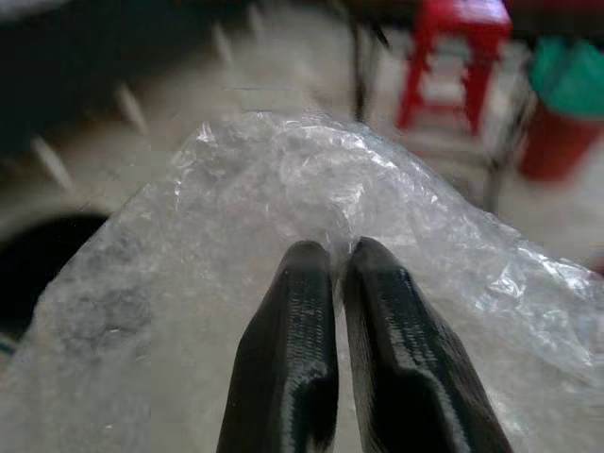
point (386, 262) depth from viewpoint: 77 millimeters.
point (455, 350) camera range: 61 millimeters.
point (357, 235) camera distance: 104 millimeters.
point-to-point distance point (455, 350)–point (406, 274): 17 millimeters.
